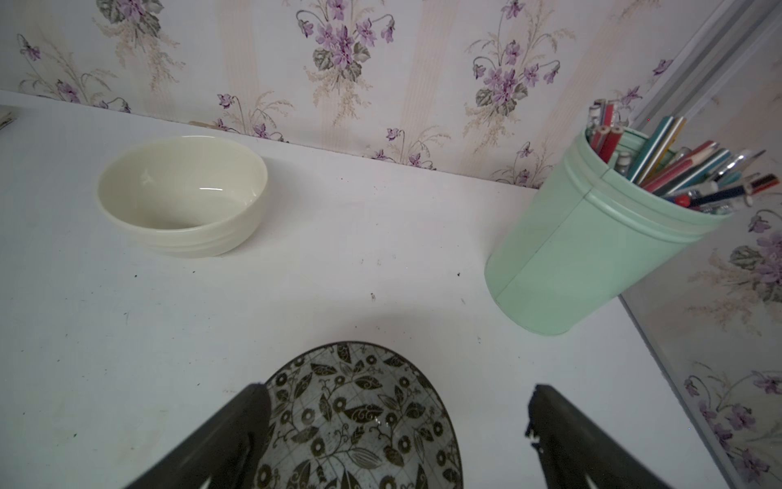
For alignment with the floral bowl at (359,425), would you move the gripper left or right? left
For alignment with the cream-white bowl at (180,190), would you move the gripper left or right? left
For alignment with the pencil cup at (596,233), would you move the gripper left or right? right
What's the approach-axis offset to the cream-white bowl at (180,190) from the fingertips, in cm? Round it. roughly 20 cm
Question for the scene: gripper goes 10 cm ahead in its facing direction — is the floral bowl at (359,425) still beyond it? no
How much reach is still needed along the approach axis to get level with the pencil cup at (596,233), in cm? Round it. roughly 11 cm
